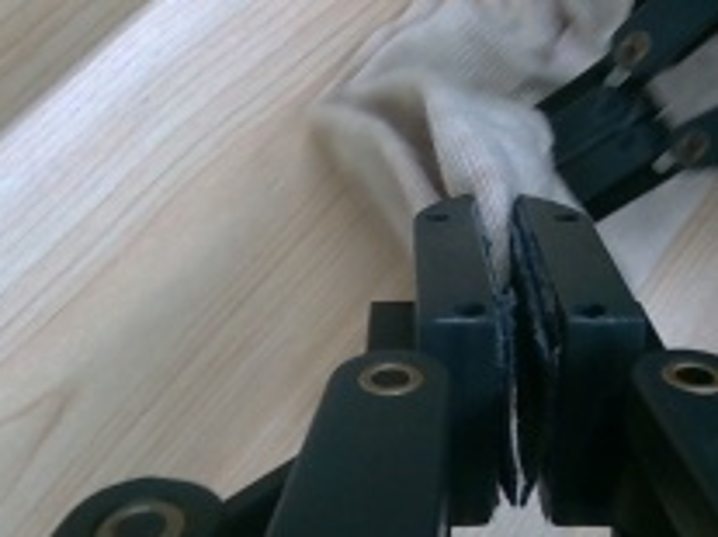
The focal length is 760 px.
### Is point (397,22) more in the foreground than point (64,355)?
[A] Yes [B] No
[B] No

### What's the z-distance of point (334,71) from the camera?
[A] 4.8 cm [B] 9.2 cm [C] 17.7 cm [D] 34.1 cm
[C] 17.7 cm

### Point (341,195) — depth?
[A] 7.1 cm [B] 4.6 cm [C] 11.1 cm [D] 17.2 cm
[D] 17.2 cm

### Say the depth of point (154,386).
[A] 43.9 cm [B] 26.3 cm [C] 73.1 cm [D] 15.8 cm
[D] 15.8 cm

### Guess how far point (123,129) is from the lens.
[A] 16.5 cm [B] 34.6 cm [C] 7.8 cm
[A] 16.5 cm

